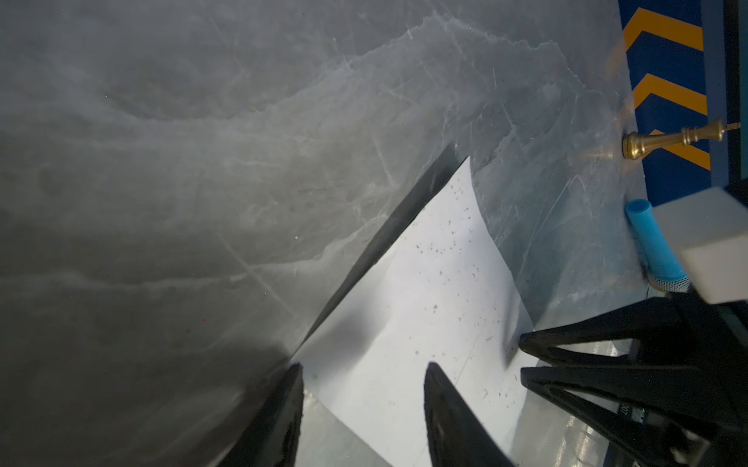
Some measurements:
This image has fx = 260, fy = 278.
Query: from the fingertips, is the light-blue tube at 651,242 under 20 cm away
Result: No.
